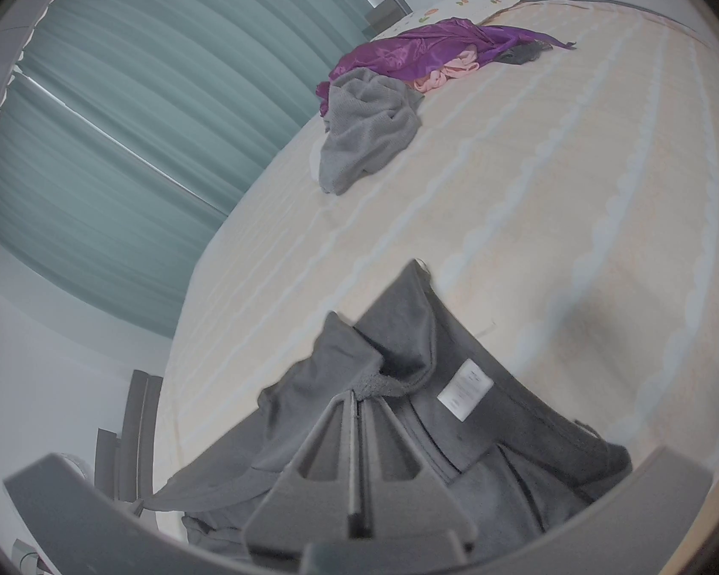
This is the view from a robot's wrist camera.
> When you look at this picture and think about how far things are from the camera, which would you say is nearer, the spot at pixel (373,187) or the spot at pixel (180,123)?
A: the spot at pixel (180,123)
B: the spot at pixel (373,187)
B
> When you look at this picture and think about how far things are from the camera, which would you say is nearer, the spot at pixel (467,241) or the spot at pixel (374,128)?
A: the spot at pixel (467,241)
B: the spot at pixel (374,128)
A
> Which of the spot at pixel (195,333) or the spot at pixel (546,331) is the shorter distance from the camera?
A: the spot at pixel (546,331)
B: the spot at pixel (195,333)
A
> From this vantage point, how far off is the spot at pixel (251,440)?
A: 0.200 m
B: 0.096 m
C: 0.046 m
A
> dist the spot at pixel (251,440) to the spot at pixel (195,333)?
A: 0.500 m
B: 1.061 m
C: 4.774 m
D: 2.251 m
A
